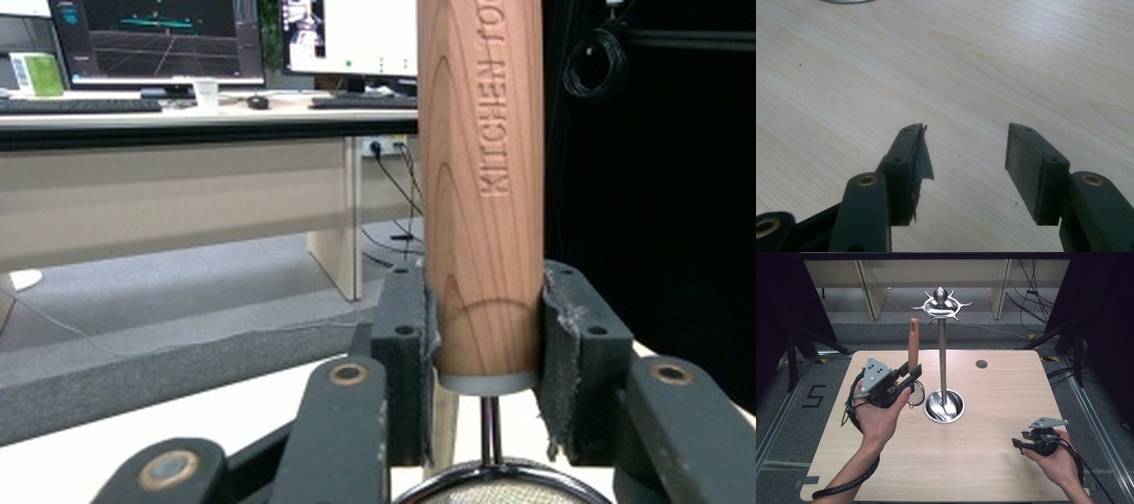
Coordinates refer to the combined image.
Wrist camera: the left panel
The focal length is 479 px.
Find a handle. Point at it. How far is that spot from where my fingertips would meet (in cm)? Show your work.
Where the fingertips would meet: pixel (482, 296), depth ~ 11.4 cm
Handle: pixel (484, 185), depth ~ 9.5 cm
Forward = object depth - fingertip depth = 9.5 - 11.4 = -1.9 cm
Right of the fingertips ~ -0.1 cm
Down from the fingertips ~ -2.3 cm
Distance = sqrt(forward**2 + right**2 + down**2) = sqrt((-1.9)**2 + (-0.1)**2 + (-2.3)**2) = 3.0 cm
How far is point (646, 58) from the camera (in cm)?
124.0
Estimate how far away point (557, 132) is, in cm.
145.7
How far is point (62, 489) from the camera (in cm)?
38.1
